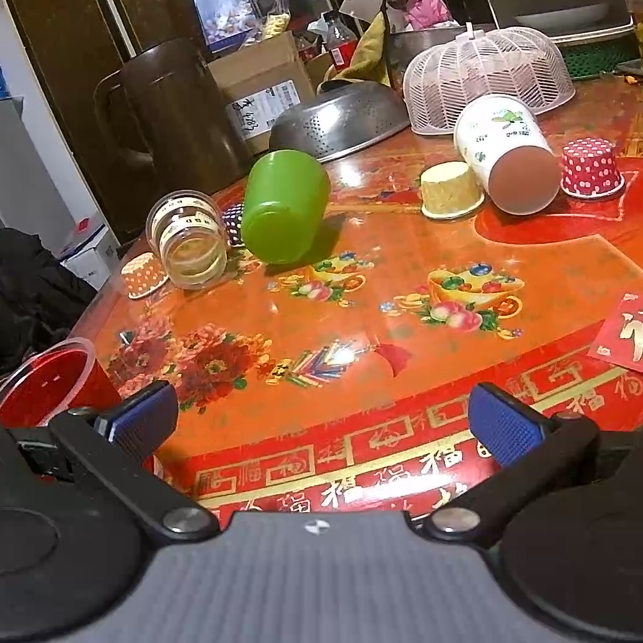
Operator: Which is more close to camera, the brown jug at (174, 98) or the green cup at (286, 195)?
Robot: Closer: the green cup
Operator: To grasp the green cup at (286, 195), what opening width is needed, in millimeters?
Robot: Something like 63 millimeters.
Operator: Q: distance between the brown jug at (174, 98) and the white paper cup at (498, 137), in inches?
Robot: I get 21.4 inches.
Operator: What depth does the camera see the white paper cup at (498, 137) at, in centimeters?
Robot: The white paper cup at (498, 137) sits about 27.6 centimeters away.
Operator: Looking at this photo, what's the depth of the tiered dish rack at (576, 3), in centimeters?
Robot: I'd estimate 50.8 centimeters.
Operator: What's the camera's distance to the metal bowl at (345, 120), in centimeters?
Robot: About 60.8 centimeters.
